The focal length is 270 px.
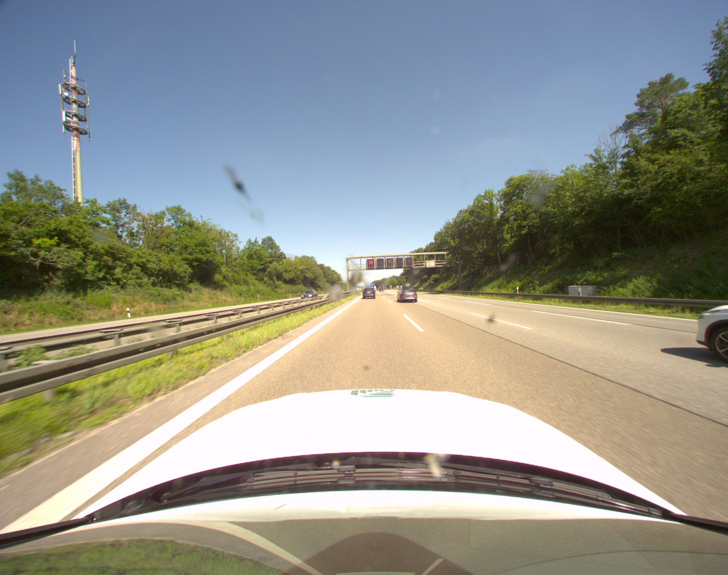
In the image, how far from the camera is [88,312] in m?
25.1

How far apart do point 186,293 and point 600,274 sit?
50.0 m

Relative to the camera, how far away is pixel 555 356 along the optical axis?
5625 millimetres

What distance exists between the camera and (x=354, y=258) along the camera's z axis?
5517 centimetres

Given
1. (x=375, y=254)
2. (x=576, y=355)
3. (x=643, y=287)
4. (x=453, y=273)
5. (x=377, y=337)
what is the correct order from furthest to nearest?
1. (x=453, y=273)
2. (x=375, y=254)
3. (x=643, y=287)
4. (x=377, y=337)
5. (x=576, y=355)

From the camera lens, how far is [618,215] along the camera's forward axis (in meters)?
24.0

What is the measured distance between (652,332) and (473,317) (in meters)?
5.96

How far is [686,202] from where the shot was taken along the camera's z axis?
63.6 ft

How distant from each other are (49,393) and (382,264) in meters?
51.4

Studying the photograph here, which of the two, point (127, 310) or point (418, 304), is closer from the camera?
point (418, 304)

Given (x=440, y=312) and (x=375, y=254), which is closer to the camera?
(x=440, y=312)

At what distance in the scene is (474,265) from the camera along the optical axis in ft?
221

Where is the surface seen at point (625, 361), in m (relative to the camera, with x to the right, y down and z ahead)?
(4.83, 1.41, 5.14)

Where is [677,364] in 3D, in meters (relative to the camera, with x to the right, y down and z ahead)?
(5.52, 1.39, 4.88)

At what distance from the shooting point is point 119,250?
110ft

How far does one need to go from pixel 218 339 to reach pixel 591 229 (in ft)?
105

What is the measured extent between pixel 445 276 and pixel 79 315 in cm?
7248

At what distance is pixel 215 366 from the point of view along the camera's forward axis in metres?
5.38

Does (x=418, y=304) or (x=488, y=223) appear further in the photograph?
(x=488, y=223)

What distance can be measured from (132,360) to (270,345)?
3501mm

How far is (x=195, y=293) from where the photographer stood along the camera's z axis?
4311cm

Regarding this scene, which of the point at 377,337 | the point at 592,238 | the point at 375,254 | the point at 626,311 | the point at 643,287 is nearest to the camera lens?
the point at 377,337

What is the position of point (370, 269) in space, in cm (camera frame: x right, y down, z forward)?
(25, -326, 5530)
